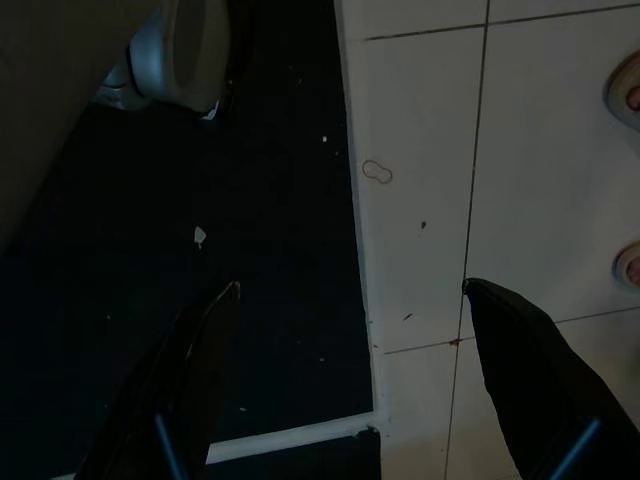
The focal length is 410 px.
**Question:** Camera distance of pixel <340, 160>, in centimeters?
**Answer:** Maybe 47.8 centimeters.

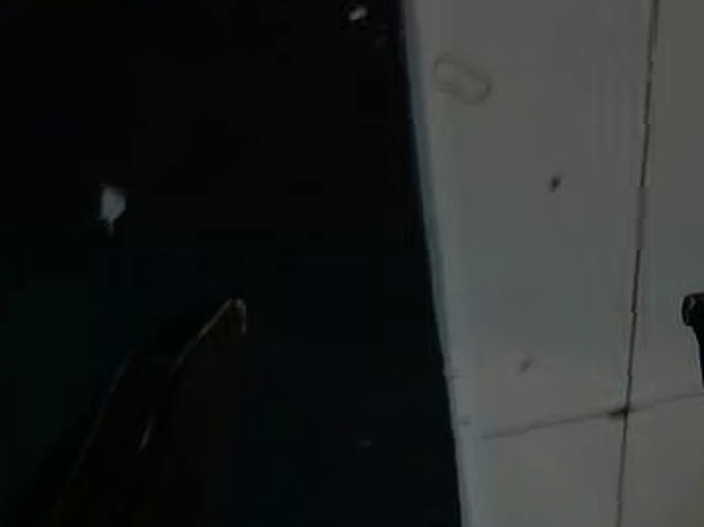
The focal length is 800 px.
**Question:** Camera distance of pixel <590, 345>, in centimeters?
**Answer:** Maybe 62.1 centimeters.

